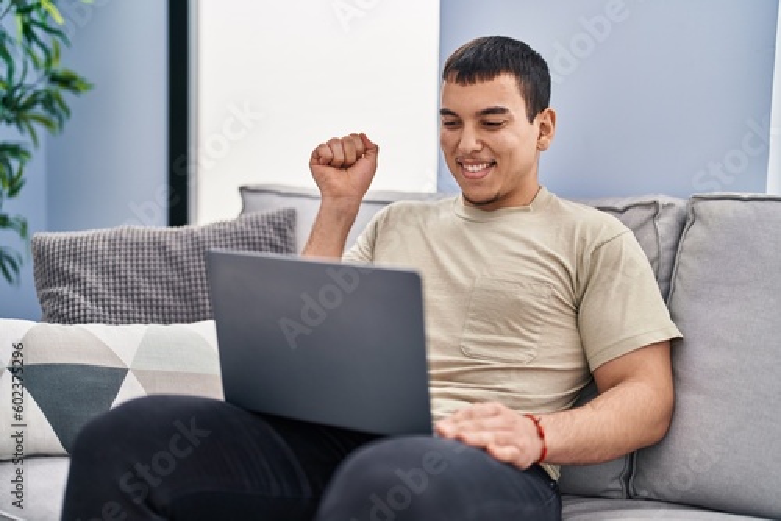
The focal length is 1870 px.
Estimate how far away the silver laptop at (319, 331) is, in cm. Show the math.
Edges: (217, 342), (426, 342)
Actual size ≈ 25.0 cm
Size in the image = 426 - 217 = 209 px
Distance = focal length · actual size / size in the image = 1870 · 25.0 / 209 = 223.7 cm
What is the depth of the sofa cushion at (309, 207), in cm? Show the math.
Edges: (241, 185), (441, 197)
Actual size ≈ 33.0 cm
Size in the image = √((441 - 241)² + (197 - 185)²) = 200 px
Distance = focal length · actual size / size in the image = 1870 · 33.0 / 200 = 308.6 cm
